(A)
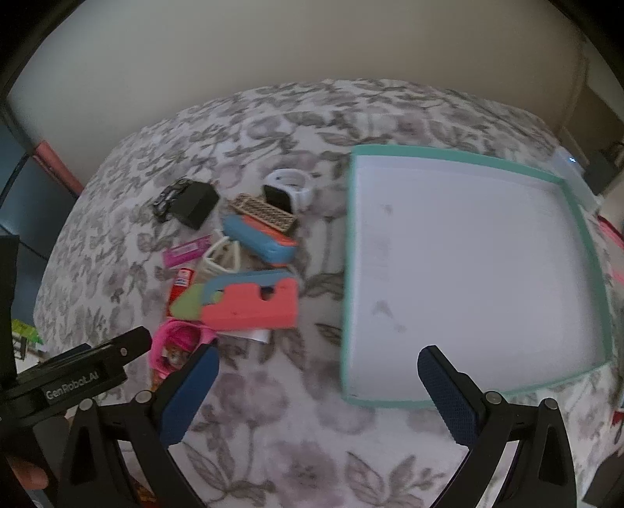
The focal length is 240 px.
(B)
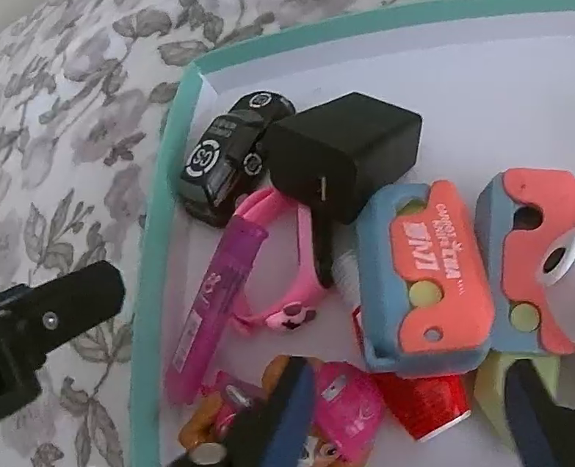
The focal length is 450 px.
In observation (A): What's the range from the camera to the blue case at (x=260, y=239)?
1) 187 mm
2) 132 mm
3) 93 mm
1)
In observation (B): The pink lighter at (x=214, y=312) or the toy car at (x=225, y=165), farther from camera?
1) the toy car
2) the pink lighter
1)
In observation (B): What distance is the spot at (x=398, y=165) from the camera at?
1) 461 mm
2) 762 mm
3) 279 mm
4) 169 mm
4)
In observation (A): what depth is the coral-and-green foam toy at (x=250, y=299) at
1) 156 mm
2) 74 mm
1)
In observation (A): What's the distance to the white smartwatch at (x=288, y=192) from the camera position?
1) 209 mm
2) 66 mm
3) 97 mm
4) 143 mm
1)
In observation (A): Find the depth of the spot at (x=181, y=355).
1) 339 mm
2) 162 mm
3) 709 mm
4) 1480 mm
2)
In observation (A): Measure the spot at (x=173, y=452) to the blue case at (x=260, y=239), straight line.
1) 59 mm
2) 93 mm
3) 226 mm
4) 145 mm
3)
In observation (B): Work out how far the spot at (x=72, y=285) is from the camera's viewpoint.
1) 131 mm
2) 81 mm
1)
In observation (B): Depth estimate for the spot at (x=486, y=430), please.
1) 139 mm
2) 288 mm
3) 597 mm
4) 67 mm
1)
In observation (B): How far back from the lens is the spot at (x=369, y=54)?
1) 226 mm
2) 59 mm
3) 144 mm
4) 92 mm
1)
